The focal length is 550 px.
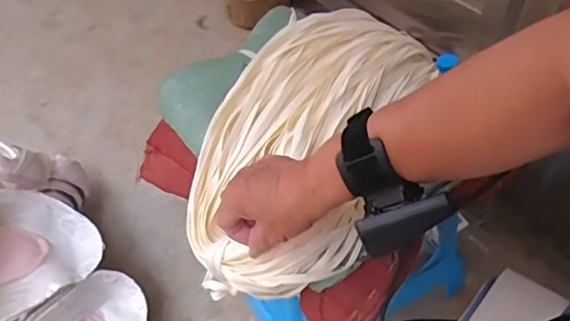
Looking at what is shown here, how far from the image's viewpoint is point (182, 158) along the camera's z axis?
62.5 cm

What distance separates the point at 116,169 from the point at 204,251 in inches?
22.34

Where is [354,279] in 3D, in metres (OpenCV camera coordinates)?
(0.067, 0.115, 0.529)

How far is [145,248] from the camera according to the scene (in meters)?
0.899

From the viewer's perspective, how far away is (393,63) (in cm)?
61.3

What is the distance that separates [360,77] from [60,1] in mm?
1022

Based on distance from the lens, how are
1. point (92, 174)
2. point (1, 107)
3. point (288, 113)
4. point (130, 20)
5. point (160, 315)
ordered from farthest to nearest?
point (130, 20)
point (1, 107)
point (92, 174)
point (160, 315)
point (288, 113)

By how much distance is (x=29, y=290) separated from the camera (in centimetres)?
68.9

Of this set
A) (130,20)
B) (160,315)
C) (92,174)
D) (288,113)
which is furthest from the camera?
(130,20)

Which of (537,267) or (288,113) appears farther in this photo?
(537,267)

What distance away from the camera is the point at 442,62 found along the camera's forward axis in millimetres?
826

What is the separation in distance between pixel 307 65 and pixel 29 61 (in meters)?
0.845

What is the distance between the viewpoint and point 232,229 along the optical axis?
1.544 feet

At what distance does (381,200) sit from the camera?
1.295 feet

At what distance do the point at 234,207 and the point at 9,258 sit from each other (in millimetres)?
421

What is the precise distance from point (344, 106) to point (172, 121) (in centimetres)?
21.8

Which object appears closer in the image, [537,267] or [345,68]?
[345,68]

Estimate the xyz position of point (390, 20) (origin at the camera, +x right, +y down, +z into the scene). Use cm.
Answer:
(23.2, -30.8, 120.4)

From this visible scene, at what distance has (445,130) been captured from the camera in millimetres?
342

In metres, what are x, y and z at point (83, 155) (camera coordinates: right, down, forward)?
(-0.382, -0.010, 1.042)

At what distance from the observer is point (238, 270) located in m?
0.494

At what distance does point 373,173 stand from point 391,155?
2.5 centimetres

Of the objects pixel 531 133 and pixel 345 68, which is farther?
pixel 345 68
